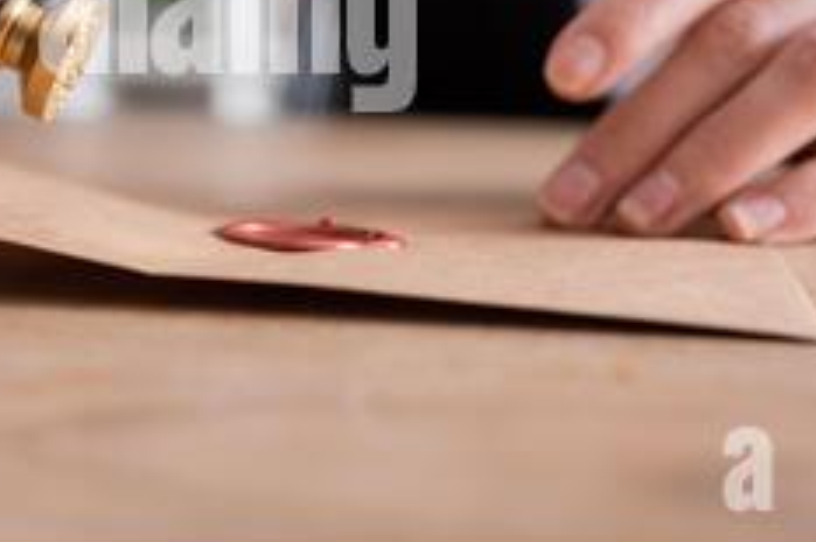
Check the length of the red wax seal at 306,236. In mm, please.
30 mm
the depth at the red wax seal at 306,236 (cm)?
45 cm
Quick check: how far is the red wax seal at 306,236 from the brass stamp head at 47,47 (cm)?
6 cm
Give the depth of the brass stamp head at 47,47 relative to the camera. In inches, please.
17 in
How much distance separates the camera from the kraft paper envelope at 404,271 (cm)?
41 cm
